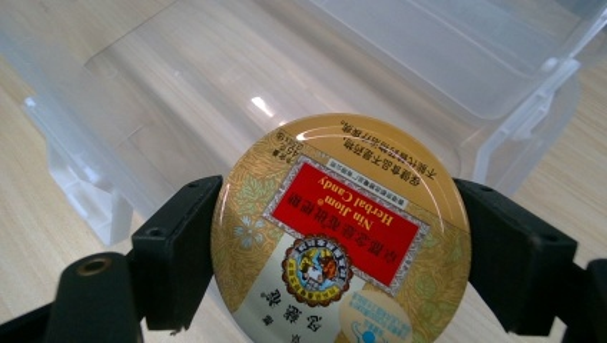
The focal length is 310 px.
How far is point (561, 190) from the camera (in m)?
0.231
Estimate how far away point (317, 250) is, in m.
0.078
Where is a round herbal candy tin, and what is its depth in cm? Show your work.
Position in the image: (340, 233)
Endpoints: (214, 227), (467, 227)
Apparent size = 467 - 214 = 253 px
True size: about 6.5 cm
Distance from the camera = focal length * true size / apparent size = 310 * 6.5 / 253 = 8.0 cm
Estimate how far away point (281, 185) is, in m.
0.082
